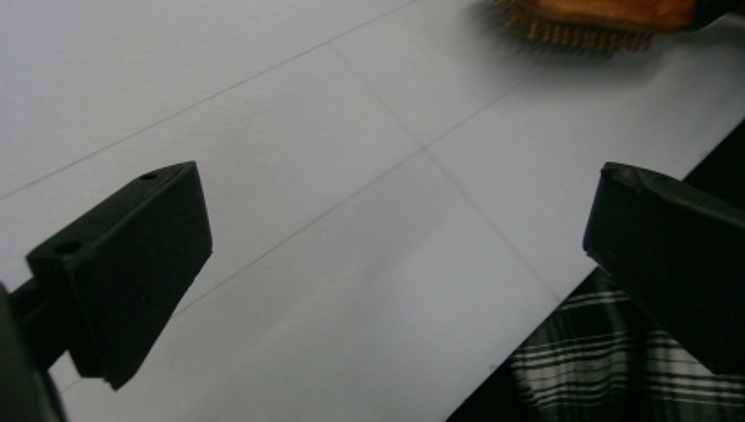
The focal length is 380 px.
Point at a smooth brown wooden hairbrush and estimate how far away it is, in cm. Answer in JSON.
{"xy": [612, 25], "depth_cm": 23.0}
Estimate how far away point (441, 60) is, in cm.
24.2
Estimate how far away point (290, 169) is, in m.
0.198
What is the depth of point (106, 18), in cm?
22.0
